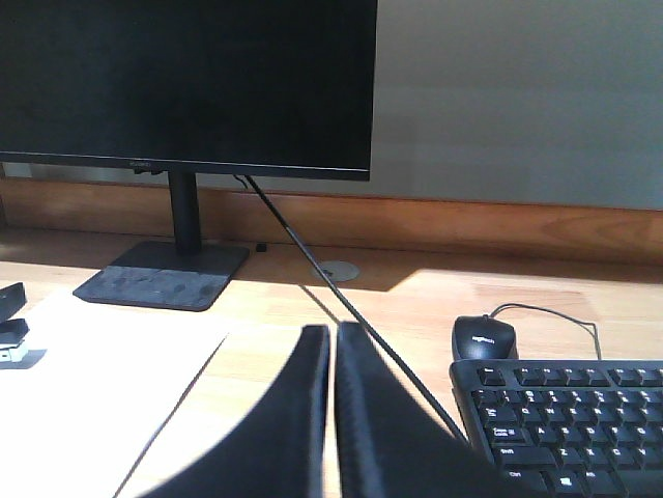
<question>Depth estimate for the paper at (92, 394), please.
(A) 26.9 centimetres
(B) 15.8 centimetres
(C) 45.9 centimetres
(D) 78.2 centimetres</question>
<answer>C</answer>
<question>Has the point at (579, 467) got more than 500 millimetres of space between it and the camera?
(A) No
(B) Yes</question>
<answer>A</answer>
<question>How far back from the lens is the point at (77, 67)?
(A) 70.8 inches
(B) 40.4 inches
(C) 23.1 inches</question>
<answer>C</answer>
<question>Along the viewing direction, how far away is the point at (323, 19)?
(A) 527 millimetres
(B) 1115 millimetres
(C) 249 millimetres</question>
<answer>A</answer>
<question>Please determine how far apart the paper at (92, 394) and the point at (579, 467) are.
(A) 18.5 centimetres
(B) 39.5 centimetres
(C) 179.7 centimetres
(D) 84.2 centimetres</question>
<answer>B</answer>
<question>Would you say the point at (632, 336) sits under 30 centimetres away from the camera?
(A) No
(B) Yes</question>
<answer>A</answer>
